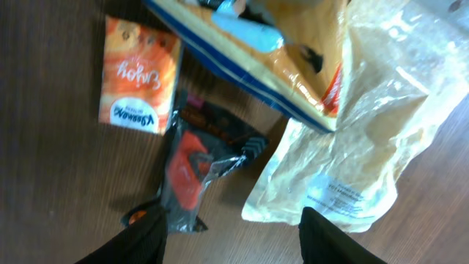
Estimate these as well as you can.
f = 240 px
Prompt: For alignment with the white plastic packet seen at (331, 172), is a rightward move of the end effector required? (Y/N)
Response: Y

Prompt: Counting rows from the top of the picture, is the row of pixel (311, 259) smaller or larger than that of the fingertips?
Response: larger

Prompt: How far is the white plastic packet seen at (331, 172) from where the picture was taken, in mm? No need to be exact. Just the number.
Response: 215

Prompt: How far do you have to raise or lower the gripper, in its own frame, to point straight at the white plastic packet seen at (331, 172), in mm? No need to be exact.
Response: down by 53

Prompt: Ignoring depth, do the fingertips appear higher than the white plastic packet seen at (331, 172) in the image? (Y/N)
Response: N

